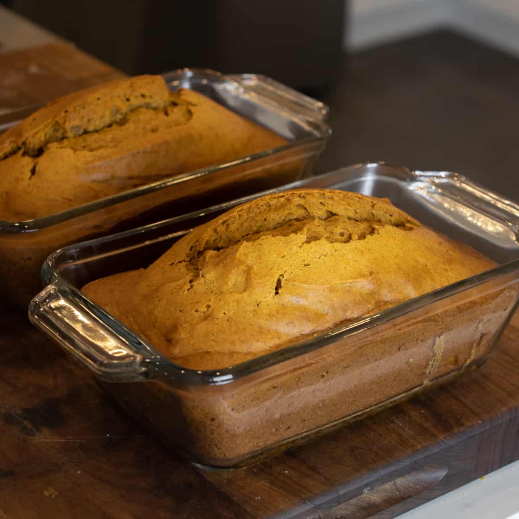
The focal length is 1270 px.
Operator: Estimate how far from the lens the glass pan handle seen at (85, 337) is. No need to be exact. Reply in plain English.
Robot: The scene depth at the glass pan handle seen at (85, 337) is 609 mm.
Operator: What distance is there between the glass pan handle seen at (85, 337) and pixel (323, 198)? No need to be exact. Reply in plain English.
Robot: Going straight from the glass pan handle seen at (85, 337) to pixel (323, 198) covers 166 mm.
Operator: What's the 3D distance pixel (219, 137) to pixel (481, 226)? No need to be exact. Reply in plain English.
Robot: Going straight from pixel (219, 137) to pixel (481, 226) covers 198 mm.
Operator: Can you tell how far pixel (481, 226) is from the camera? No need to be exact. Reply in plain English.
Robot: The distance from the camera to pixel (481, 226) is 731 mm.
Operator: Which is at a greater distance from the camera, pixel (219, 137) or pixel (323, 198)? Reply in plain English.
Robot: Looking at pixel (219, 137) and pixel (323, 198), the one further back is pixel (219, 137).
